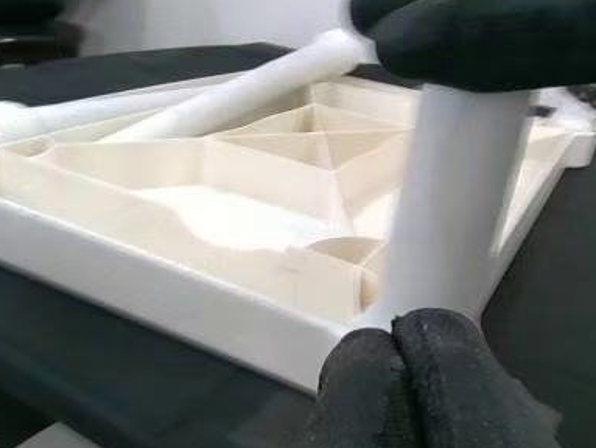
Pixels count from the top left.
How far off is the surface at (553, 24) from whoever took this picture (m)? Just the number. 0.129
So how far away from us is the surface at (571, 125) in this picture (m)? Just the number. 0.541
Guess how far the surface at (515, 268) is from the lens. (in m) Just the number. 0.346
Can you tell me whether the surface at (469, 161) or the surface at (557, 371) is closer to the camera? surface at (469, 161)
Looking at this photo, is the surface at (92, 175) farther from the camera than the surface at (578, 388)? Yep.
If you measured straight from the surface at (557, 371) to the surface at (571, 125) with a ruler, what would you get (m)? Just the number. 0.340
